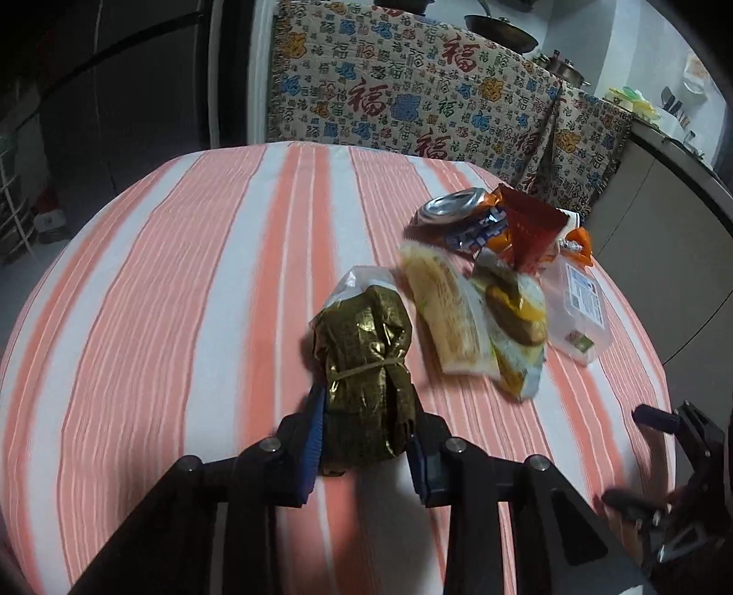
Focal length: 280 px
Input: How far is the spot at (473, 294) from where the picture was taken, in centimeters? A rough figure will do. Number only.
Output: 15
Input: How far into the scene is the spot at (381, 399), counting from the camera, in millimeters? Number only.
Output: 99
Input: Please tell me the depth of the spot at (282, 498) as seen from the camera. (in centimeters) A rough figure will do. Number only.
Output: 6
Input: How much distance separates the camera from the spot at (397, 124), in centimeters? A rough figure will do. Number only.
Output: 72
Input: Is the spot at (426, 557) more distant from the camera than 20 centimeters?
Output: No.
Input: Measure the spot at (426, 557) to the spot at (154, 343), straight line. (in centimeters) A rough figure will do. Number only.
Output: 18
